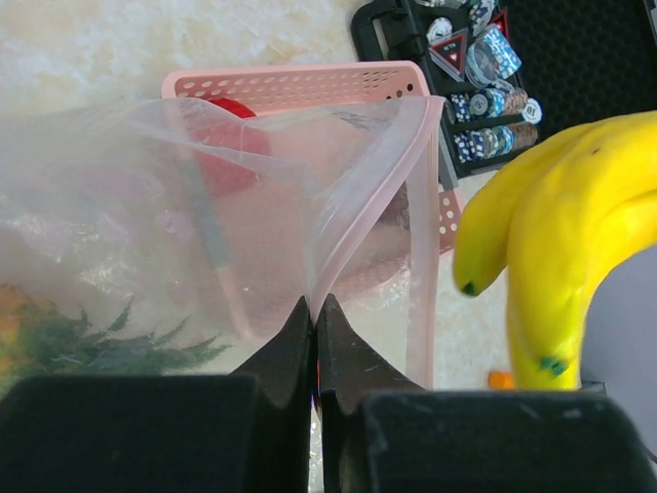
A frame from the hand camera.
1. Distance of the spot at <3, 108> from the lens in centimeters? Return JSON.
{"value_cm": 31.9}
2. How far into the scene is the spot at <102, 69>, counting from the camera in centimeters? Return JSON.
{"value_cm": 36.5}
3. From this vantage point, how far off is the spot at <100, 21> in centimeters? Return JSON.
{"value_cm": 37.0}
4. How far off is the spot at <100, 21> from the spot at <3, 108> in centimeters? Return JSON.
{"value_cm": 11.3}
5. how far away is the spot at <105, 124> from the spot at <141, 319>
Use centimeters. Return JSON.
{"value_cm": 15.1}
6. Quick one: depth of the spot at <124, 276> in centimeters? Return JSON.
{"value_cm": 31.5}
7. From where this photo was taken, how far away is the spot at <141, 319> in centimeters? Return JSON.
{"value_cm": 31.7}
